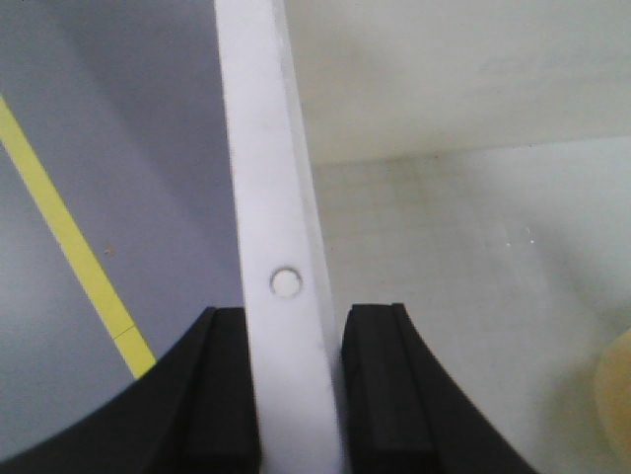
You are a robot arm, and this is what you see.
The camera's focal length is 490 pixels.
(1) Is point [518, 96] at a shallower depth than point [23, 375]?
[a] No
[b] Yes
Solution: b
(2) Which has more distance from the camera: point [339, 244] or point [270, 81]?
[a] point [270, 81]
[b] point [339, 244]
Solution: b
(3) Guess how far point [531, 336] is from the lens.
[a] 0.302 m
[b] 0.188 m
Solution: a
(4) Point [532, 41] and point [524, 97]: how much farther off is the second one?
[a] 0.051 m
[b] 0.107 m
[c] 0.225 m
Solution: a
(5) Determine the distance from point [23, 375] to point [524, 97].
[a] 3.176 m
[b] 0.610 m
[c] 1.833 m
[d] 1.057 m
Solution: d
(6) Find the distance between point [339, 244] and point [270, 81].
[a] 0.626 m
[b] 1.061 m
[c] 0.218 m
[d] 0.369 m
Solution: c
